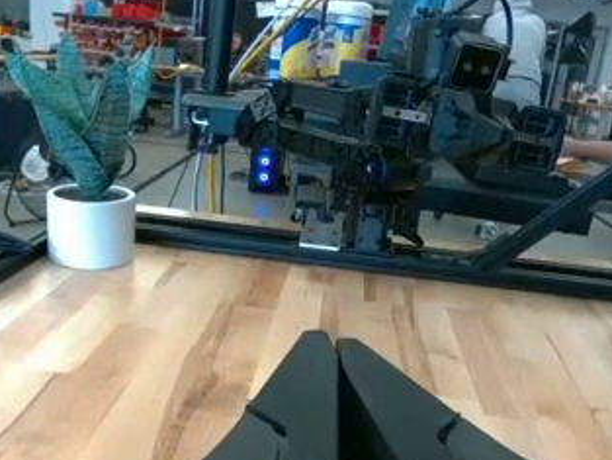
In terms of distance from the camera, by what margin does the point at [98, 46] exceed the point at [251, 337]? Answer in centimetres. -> Around 400.1cm.
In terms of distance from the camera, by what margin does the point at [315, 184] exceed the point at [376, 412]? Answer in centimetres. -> Around 74.7cm.
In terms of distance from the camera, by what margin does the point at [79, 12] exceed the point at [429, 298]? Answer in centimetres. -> Around 378.0cm.
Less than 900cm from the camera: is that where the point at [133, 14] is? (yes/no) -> Yes.
